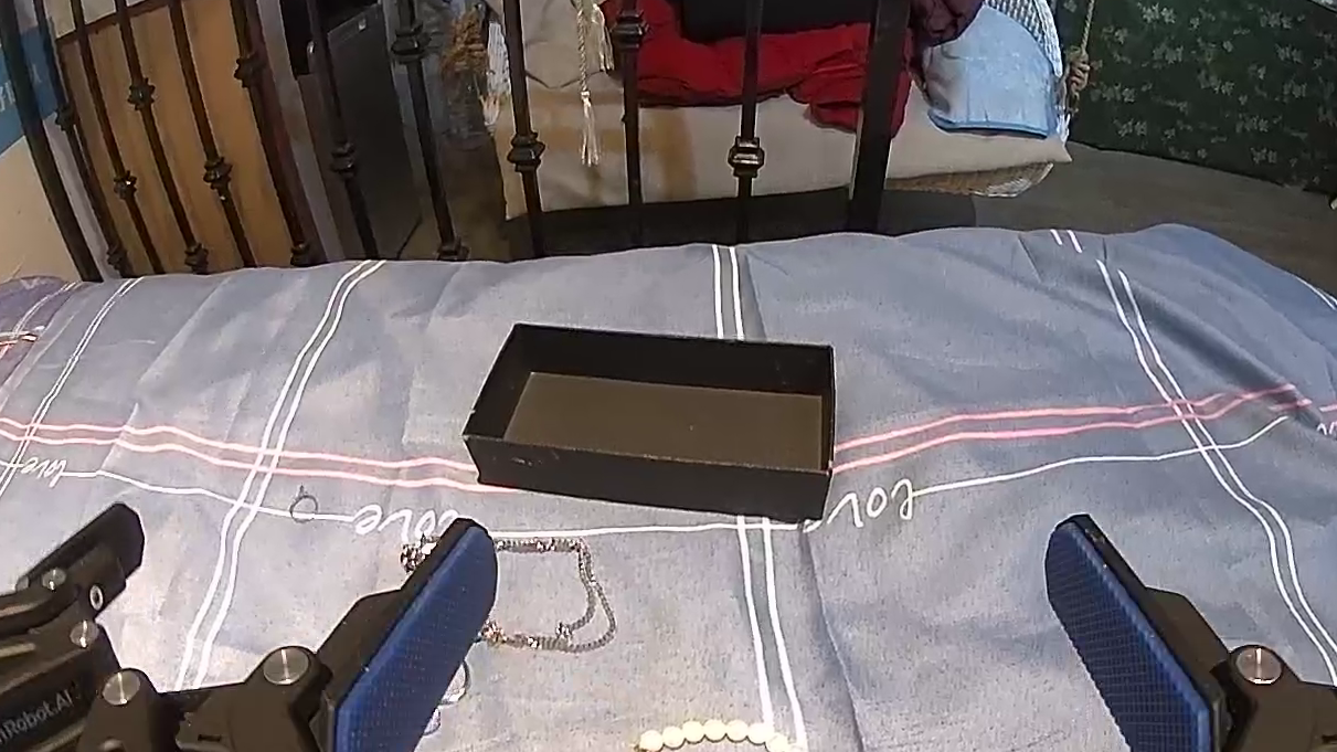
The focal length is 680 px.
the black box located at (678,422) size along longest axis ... 21 centimeters
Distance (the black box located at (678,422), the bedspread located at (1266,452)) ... 40 centimeters
